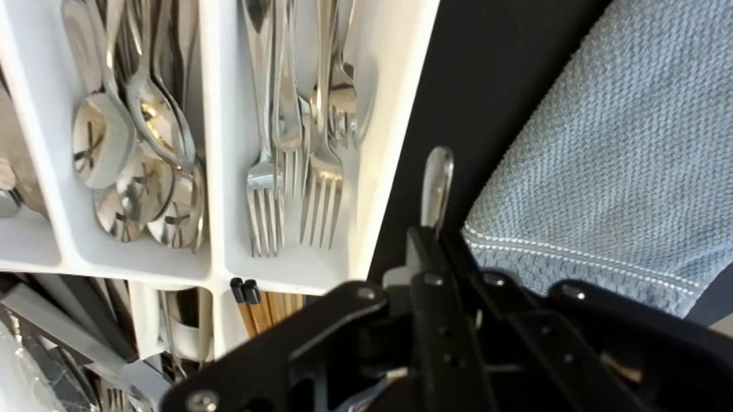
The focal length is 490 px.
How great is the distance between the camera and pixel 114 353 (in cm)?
38.1

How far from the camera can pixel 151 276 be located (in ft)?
1.03

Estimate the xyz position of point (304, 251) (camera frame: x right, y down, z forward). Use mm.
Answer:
(-43, 31, 336)

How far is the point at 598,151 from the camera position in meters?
0.30

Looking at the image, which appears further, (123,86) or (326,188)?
(326,188)

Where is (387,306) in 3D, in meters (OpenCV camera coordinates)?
(0.005, 0.025, 0.123)

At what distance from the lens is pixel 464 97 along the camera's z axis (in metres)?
0.29

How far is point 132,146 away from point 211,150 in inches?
1.97

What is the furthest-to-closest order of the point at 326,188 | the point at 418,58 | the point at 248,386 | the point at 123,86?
the point at 326,188 > the point at 123,86 > the point at 418,58 > the point at 248,386

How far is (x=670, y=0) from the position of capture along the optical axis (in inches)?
9.75

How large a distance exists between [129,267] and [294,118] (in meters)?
0.15

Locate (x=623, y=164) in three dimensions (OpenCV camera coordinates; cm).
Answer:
(15.9, -2.6, 30.8)

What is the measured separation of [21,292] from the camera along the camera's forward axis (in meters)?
0.33

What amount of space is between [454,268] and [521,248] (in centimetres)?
21.4

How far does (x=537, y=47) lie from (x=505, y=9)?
1.21 inches

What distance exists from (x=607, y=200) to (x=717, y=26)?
114 millimetres

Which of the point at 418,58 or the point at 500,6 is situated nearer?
the point at 418,58

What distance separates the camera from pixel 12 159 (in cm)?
28.6

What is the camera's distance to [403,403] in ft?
0.29

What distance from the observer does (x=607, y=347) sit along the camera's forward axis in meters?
0.12

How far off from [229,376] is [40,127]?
22.6cm

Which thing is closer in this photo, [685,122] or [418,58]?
[418,58]

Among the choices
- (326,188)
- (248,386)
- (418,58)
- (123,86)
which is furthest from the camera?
(326,188)
